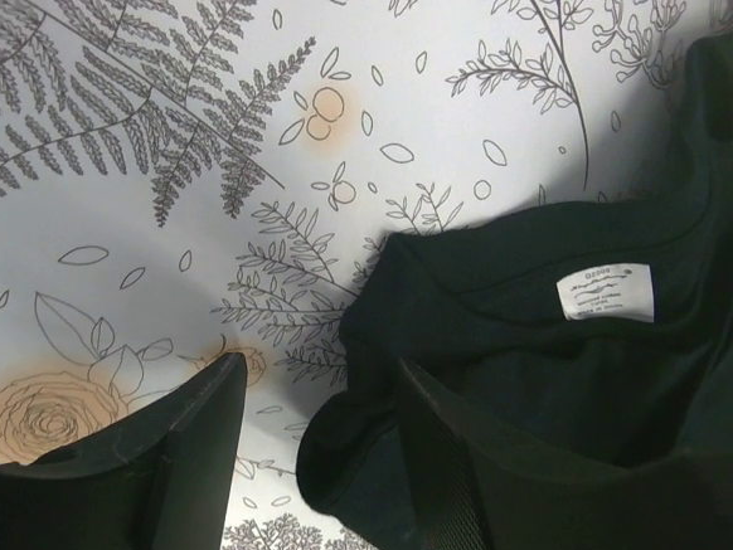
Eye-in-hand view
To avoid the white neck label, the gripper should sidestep left.
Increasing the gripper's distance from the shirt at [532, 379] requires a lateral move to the left.
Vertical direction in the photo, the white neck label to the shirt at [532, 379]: down.
